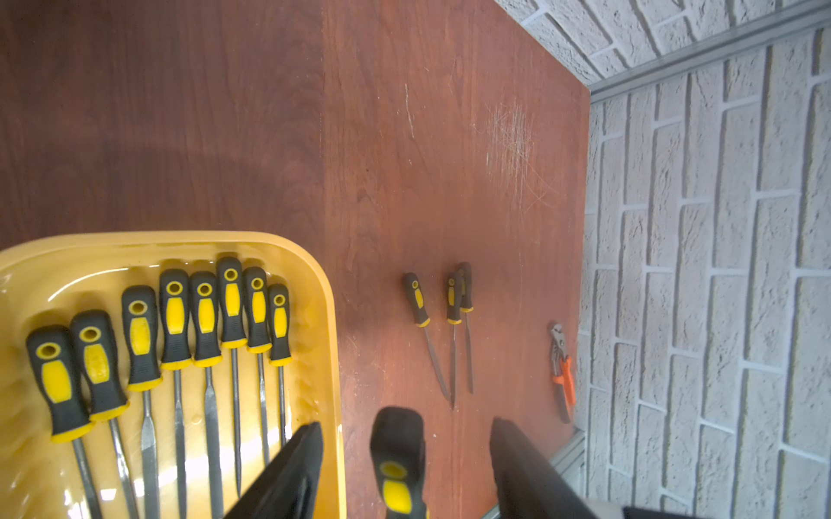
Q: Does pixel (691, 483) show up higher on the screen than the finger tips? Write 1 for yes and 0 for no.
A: 0
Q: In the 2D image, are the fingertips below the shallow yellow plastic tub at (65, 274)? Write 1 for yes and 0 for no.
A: 1
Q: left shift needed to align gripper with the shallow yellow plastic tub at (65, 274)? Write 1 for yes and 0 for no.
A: 1
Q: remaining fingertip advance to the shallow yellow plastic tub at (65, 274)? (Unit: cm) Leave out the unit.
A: 8.2
